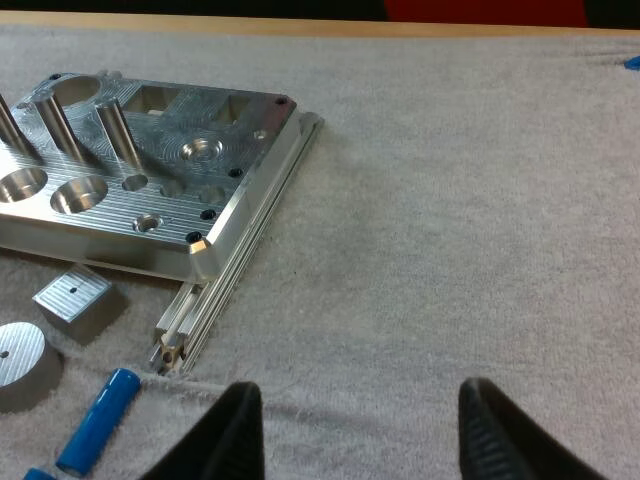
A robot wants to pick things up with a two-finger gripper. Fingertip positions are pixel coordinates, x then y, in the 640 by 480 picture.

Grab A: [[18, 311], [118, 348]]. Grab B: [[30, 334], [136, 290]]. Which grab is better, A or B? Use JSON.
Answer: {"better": "A", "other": "blocked"}

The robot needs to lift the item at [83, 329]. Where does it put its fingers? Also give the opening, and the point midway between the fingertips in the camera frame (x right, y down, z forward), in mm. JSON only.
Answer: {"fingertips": [[28, 304], [142, 321]], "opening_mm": 90, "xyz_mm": [-169, 44, 425]}

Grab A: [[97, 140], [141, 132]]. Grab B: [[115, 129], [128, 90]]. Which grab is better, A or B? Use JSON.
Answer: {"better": "A", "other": "finger_hits_object"}

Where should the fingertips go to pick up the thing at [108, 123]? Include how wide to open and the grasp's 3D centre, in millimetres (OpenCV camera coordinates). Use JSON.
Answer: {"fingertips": [[110, 160], [128, 115]], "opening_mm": 57, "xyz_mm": [-156, -84, 459]}

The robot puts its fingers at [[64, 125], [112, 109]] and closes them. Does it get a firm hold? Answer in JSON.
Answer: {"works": false, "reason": "finger_hits_object"}

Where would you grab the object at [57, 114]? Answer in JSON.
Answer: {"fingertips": [[34, 138], [84, 121]]}

